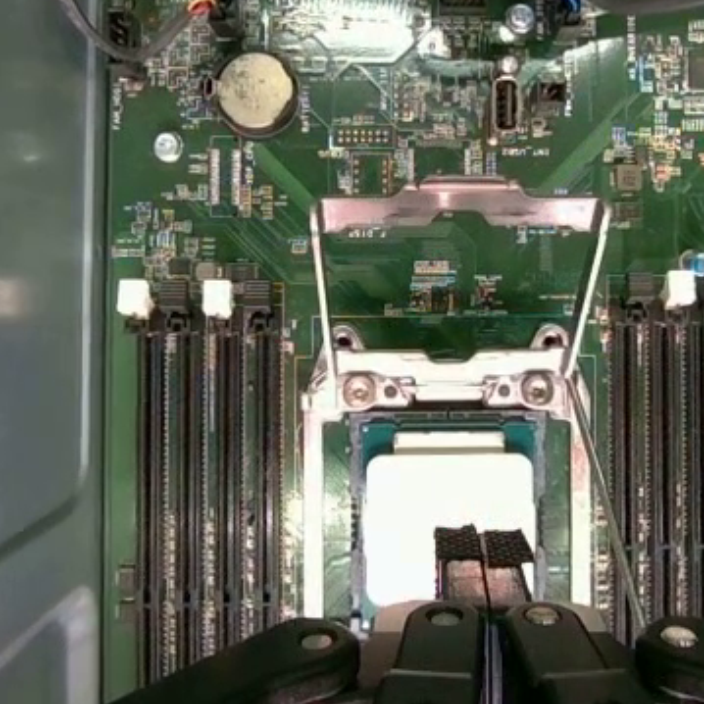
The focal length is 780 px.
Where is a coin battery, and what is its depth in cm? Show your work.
Pixel: (257, 89)
Edges: (226, 61), (287, 122)
Size in the image = √((287 - 226)² + (122 - 61)²) = 86 px
True size ≈ 2.3 cm
Depth = focal length × true size / size in the image = 780 × 2.3 / 86 = 20.9 cm
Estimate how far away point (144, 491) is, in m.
0.199
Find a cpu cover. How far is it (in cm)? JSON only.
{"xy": [459, 199], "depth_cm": 15.3}
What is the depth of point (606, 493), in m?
0.205
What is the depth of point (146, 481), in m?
0.200
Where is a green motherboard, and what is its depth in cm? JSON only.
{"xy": [391, 73], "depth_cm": 21.0}
